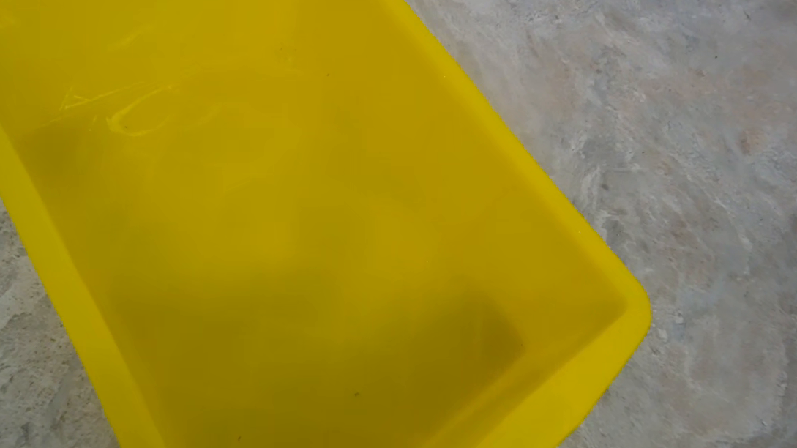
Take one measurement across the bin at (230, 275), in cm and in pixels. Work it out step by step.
Actual span ≈ 17.5 cm
Opposite edges: (76, 352), (514, 135)
Span in the image = √((514 − 76)² + (352 − 135)²) = 489 px
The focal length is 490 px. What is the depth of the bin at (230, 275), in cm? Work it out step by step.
Distance from the camera = focal length × actual span ÷ span in the image = 490 × 17.5 ÷ 489 = 17.5 cm
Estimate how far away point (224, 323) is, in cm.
22.4
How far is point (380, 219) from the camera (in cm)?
26.1
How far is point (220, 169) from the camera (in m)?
0.253
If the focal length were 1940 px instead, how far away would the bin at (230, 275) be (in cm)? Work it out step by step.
Distance from the camera = focal length × actual span ÷ span in the image = 1940 × 17.5 ÷ 489 = 69.4 cm
